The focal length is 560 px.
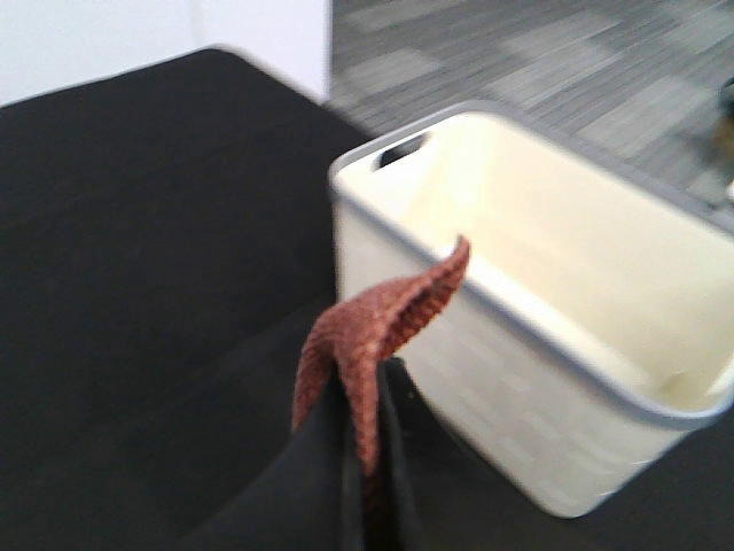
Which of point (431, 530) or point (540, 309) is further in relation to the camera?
point (540, 309)

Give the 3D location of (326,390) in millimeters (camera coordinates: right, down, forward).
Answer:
(-7, 25, 100)

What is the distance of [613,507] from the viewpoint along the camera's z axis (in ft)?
1.717

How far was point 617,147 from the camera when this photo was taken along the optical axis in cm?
246.2

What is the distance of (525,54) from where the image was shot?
3080 mm

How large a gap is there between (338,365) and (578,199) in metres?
0.579

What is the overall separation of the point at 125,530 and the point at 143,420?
0.331ft

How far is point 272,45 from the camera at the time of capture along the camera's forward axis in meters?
1.329

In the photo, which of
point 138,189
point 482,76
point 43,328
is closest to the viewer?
point 43,328

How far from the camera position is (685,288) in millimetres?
579

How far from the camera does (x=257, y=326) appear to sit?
2.094ft

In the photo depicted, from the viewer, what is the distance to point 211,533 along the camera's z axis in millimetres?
61

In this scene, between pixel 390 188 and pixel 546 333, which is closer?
pixel 546 333

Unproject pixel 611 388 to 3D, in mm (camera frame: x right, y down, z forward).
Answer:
(164, 92, 379)

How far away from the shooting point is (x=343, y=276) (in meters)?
0.595

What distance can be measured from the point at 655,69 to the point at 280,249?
3045mm

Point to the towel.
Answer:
[367, 334]

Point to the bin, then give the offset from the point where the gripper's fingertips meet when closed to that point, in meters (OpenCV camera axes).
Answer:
(517,343), offset (0.116, 0.039, 0.310)

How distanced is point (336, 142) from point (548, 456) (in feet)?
1.993
